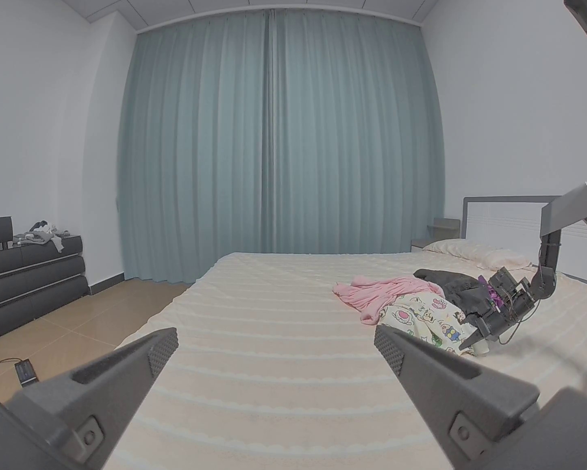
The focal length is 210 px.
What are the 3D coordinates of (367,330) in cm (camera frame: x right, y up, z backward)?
(21.0, -26.8, -55.2)

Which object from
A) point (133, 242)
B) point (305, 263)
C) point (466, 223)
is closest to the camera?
point (305, 263)

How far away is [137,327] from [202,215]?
1.06m

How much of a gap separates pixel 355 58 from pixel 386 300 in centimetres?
216.7

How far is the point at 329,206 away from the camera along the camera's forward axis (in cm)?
178.6

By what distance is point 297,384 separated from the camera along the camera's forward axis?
360 millimetres

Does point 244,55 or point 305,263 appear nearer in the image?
point 305,263

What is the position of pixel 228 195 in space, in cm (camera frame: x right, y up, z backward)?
(-56.2, 34.3, -175.4)

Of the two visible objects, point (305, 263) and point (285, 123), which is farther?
point (285, 123)

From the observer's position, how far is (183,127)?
164.0 centimetres

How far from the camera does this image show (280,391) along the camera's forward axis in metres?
0.34

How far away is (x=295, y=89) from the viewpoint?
1.64m

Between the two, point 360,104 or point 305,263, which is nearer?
point 305,263

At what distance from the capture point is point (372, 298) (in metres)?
0.66

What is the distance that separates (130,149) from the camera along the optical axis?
1.63 metres

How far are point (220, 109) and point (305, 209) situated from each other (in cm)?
118.6

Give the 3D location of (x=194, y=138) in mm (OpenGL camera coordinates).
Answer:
(-883, 870, -1668)

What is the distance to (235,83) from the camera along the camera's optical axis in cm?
160.4

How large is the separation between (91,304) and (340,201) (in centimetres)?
228.8

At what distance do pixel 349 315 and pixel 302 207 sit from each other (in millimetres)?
1241

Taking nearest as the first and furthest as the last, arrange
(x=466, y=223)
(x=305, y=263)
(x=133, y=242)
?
(x=305, y=263), (x=466, y=223), (x=133, y=242)

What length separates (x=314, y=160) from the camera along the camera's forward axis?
172.7 centimetres

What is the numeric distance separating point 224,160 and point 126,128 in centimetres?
117.8
